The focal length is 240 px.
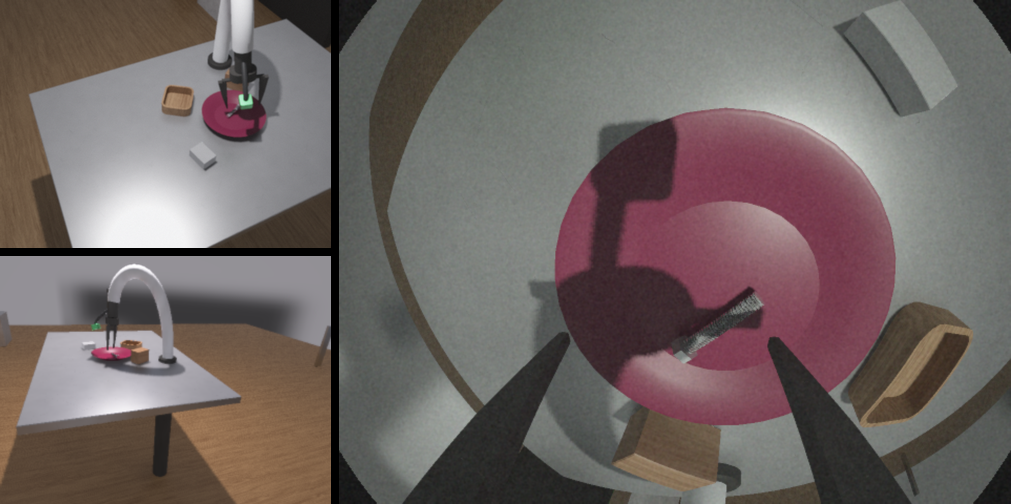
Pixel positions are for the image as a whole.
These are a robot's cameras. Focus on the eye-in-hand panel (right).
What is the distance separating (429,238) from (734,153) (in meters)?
0.351

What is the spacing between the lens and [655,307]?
14.8 cm

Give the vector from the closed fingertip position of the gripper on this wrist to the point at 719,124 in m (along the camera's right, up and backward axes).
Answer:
(0.023, 0.096, 0.008)

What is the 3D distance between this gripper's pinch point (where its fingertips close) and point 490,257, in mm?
179

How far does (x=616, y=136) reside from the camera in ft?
0.409

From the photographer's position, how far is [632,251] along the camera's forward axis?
137 mm

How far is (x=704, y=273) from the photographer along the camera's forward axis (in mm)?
135

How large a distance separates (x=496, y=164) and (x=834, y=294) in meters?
0.252

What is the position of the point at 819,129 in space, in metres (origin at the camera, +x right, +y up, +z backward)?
(0.077, 0.066, -0.103)

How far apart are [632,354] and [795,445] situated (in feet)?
0.697

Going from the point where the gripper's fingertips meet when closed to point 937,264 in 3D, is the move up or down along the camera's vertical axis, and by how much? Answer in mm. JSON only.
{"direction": "up", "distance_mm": 32}

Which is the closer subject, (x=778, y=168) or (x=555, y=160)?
(x=778, y=168)

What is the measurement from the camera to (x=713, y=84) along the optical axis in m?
0.107

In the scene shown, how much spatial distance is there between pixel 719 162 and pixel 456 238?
0.851 feet

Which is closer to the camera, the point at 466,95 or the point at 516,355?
the point at 466,95

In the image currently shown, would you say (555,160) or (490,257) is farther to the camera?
(490,257)

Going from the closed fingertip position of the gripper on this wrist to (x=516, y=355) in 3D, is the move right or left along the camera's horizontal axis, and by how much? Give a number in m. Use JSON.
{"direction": "left", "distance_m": 0.168}

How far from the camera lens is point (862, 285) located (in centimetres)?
10.8

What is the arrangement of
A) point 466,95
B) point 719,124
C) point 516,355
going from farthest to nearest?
point 516,355, point 466,95, point 719,124

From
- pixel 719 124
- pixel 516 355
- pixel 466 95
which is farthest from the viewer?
pixel 516 355

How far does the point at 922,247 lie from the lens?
0.104 meters

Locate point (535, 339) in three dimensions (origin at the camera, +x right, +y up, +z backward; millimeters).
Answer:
(-129, -81, -190)

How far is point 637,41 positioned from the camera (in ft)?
0.341

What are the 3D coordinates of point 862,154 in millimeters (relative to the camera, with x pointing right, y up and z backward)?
(106, 55, -101)

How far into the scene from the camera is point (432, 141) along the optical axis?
153 mm

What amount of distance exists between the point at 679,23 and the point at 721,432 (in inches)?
12.69

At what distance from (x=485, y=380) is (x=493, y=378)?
0.131 feet
